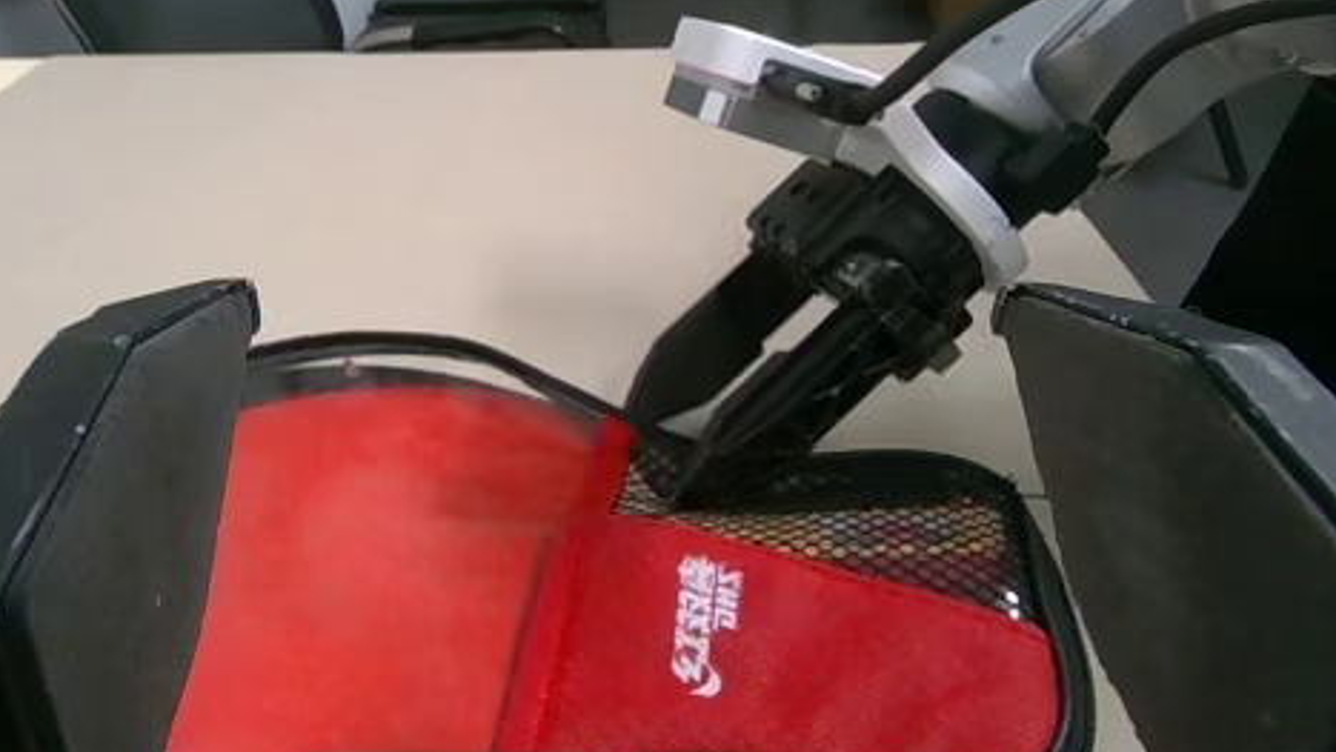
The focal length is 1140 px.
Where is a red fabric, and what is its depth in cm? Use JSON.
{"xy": [682, 644], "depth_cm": 28.2}
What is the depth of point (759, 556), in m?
0.301
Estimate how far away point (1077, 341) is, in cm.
9.2
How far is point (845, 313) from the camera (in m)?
0.308
